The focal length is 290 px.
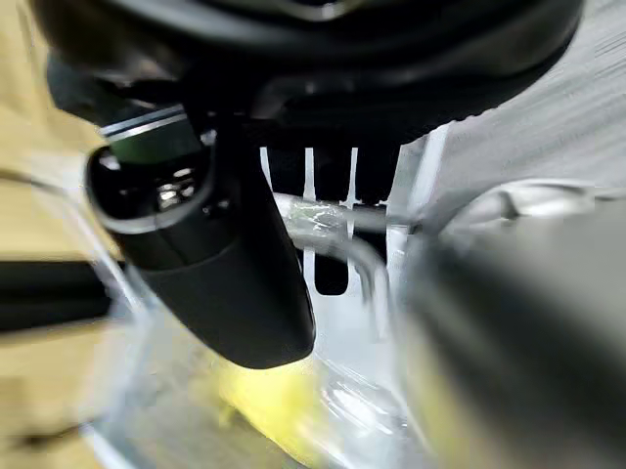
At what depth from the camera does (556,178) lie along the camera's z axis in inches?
20.95

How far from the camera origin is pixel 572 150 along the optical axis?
1.729ft

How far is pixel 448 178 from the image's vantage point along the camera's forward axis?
595 mm

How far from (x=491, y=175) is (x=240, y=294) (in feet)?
2.08

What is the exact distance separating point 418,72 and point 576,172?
2.175 ft

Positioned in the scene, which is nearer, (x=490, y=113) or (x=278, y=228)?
(x=278, y=228)

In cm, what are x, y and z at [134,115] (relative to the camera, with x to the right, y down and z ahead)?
(-3.0, -2.2, 5.0)

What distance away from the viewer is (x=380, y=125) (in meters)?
0.06

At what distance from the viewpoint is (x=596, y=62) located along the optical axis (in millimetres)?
525

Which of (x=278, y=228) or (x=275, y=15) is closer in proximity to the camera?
(x=275, y=15)

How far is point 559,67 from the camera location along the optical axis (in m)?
0.54

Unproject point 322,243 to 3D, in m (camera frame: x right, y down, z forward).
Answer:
(0.004, 0.000, 0.115)

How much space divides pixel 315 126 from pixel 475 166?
2.045 feet

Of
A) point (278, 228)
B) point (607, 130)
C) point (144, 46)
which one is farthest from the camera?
point (607, 130)

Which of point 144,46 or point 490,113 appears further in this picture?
point 490,113

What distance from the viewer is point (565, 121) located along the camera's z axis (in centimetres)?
53.4

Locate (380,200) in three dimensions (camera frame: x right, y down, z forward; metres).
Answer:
(0.026, -0.017, 0.114)

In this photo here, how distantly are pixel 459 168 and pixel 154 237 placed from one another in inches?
25.35

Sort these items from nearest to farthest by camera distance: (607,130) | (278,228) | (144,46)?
(144,46) < (278,228) < (607,130)

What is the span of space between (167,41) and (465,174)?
641 millimetres

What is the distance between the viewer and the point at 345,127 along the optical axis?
0.203ft

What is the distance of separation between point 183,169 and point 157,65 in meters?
0.02

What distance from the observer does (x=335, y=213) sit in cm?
11.3
